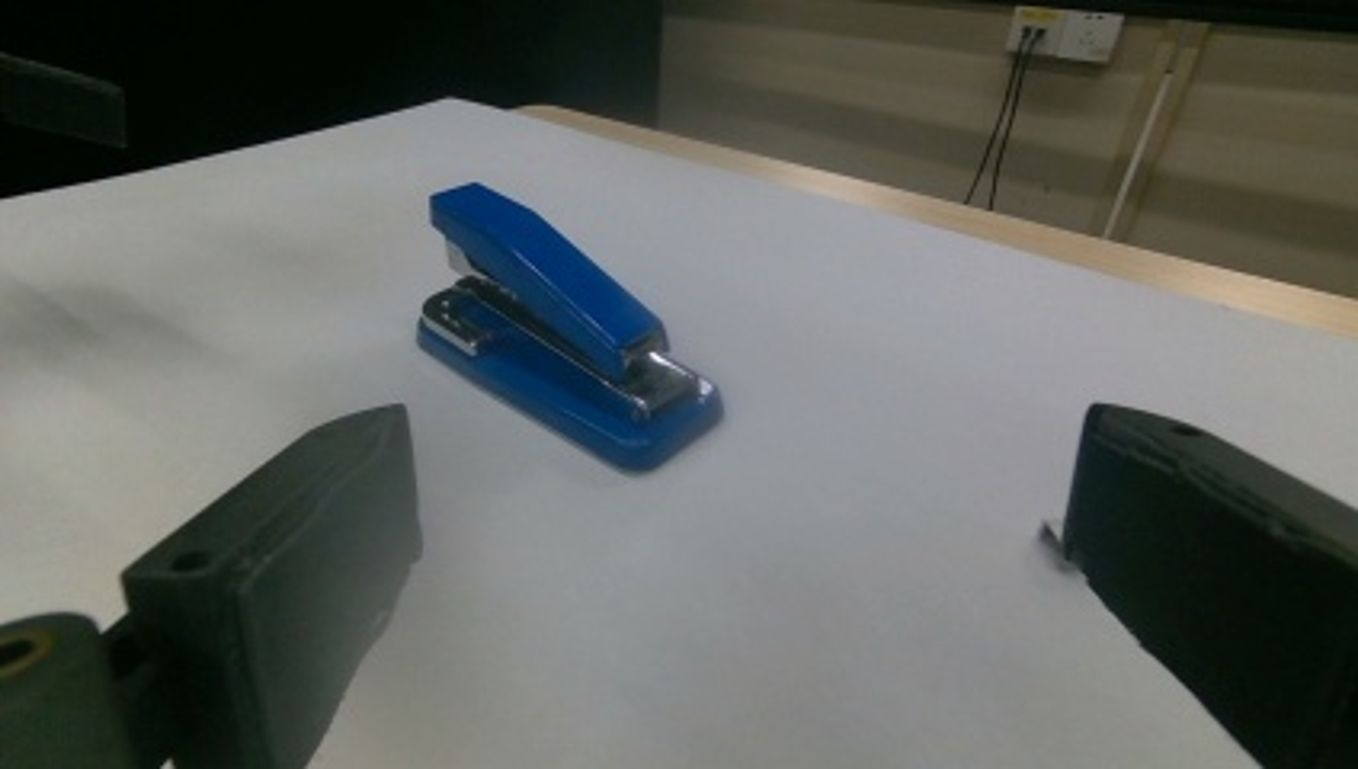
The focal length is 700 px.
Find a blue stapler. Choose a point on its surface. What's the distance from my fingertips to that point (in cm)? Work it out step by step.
Where the fingertips would meet: pixel (733, 424), depth ≈ 11.2 cm
Blue stapler: pixel (546, 331), depth ≈ 25.8 cm
Forward = object depth − fingertip depth = 25.8 − 11.2 = 14.6 cm
Right of the fingertips ≈ -5.8 cm
Down from the fingertips ≈ -2.6 cm
Distance = √(forward² + right² + down²) = √(14.6² + (-5.8)² + (-2.6)²) = 15.9 cm
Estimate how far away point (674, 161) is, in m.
0.483
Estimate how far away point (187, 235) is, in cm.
38.1
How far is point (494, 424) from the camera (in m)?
0.250
